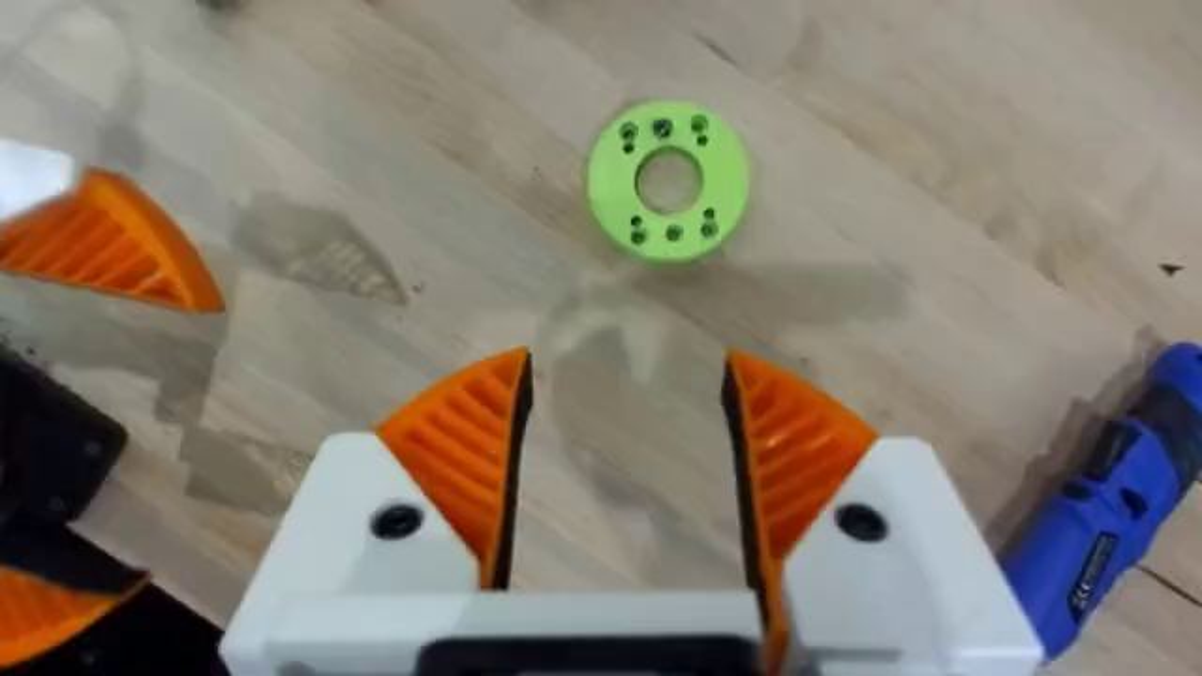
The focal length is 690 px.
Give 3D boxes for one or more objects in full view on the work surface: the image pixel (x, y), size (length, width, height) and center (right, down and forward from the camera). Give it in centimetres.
green plastic ring: [643, 130]; [8.7, 8.6, 2.1]; [3.8, -8.6, 38.6] cm

